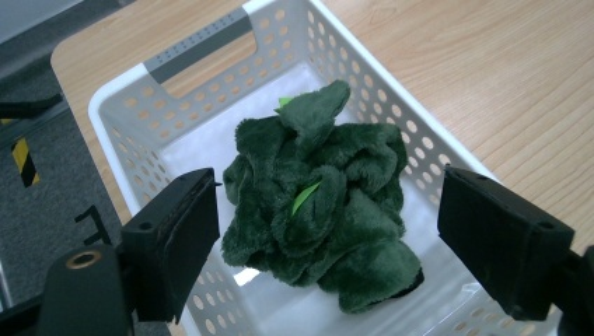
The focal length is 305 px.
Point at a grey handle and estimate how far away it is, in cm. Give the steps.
Location: (199, 45)
Endpoints: (151, 73), (248, 16)
Size in pixels = sqrt((248 - 151)**2 + (73 - 16)**2) = 113 px
Physical size ~ 7.7 cm
Distance from the camera = focal length * physical size / size in pixels = 305 * 7.7 / 113 = 20.8 cm
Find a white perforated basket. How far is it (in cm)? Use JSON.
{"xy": [126, 90], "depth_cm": 20.2}
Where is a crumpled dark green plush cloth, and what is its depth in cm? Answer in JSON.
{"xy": [318, 200], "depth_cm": 15.4}
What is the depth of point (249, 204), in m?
0.161
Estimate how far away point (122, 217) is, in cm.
24.7
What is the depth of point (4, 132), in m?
0.979
